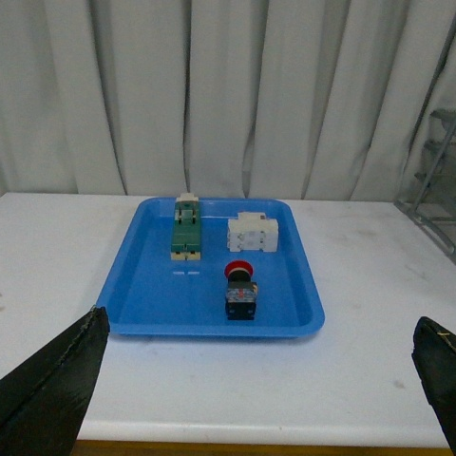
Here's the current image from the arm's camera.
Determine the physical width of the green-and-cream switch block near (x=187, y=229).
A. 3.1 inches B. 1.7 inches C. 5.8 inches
B. 1.7 inches
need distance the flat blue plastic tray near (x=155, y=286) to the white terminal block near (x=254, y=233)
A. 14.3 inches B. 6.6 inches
B. 6.6 inches
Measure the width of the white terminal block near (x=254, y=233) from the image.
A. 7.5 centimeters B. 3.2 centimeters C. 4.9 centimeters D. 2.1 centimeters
A. 7.5 centimeters
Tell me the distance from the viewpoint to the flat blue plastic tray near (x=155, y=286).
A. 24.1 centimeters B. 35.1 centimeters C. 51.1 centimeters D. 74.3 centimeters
C. 51.1 centimeters
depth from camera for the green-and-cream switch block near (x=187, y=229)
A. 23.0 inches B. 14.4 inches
A. 23.0 inches
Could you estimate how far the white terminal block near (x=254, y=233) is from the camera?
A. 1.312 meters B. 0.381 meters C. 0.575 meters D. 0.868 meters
C. 0.575 meters
